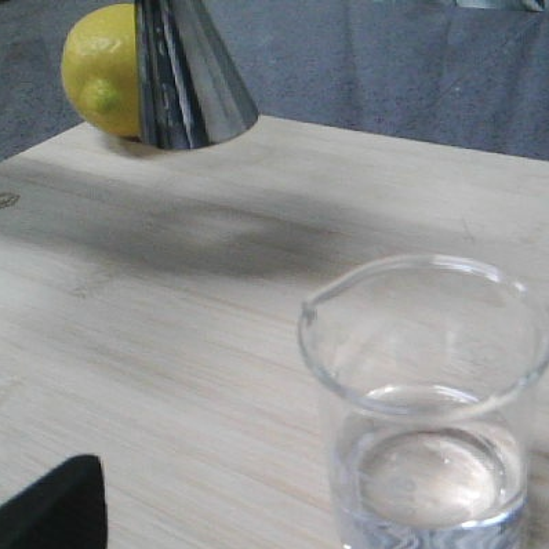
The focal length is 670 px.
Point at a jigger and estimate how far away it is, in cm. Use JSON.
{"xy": [196, 104], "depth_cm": 22.5}
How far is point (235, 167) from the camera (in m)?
0.343
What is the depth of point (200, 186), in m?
0.328
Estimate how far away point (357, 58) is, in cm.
53.2
